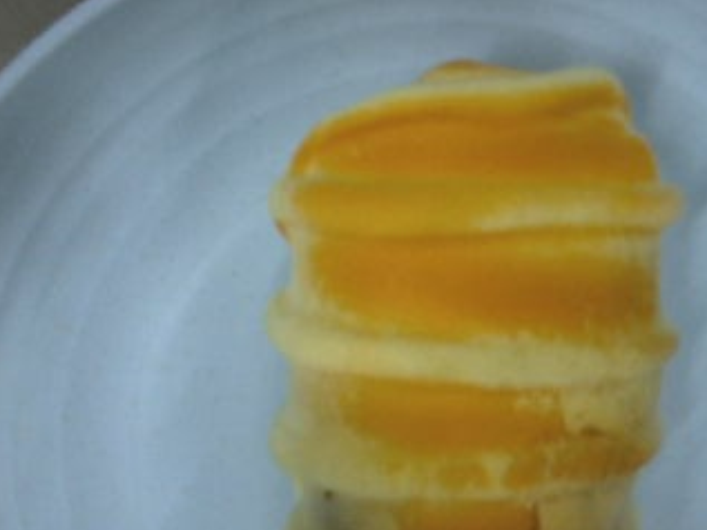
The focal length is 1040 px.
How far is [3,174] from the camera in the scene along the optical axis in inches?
6.98

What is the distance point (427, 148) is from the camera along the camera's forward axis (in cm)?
15.2

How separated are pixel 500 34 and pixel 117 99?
6.6cm

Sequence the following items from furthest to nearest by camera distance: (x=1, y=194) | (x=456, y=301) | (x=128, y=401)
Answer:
(x=128, y=401)
(x=1, y=194)
(x=456, y=301)

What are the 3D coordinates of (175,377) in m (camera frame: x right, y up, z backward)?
(-0.032, -0.021, -0.199)

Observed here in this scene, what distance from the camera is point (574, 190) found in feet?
0.490

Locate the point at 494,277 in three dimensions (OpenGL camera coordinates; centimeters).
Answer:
(2.0, -0.2, -14.8)

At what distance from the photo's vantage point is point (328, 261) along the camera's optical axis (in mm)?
156

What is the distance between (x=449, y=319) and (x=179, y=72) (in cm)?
6.7

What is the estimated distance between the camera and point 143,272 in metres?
0.195

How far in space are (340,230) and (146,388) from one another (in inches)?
2.54

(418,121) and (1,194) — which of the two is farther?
(1,194)

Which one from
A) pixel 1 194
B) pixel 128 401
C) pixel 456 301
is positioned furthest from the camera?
pixel 128 401

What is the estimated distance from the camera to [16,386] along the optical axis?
0.197 meters

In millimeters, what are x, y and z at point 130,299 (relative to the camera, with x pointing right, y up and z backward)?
(-40, -6, -196)

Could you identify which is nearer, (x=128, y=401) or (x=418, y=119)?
(x=418, y=119)

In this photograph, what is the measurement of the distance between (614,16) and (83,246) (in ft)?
0.333

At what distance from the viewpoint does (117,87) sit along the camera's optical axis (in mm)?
177

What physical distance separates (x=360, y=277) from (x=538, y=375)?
0.097ft

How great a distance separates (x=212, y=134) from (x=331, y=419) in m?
0.059

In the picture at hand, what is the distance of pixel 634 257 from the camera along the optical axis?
15.3 cm

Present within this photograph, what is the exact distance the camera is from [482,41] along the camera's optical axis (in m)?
0.179

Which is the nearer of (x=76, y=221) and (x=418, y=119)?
(x=418, y=119)
